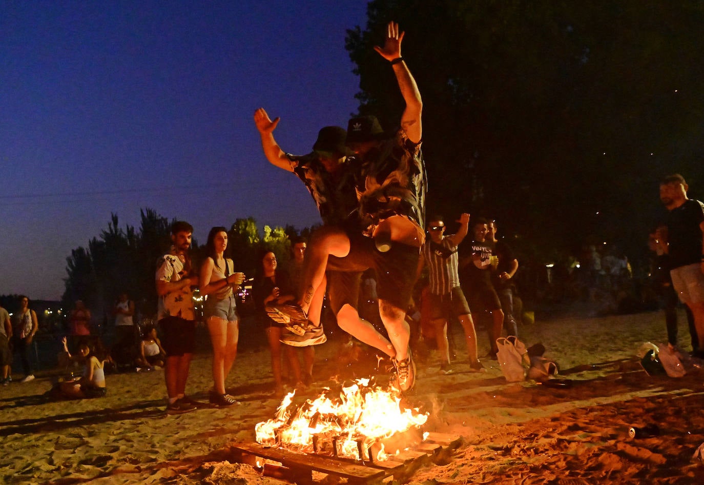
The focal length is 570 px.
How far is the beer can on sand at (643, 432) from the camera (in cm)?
347.1
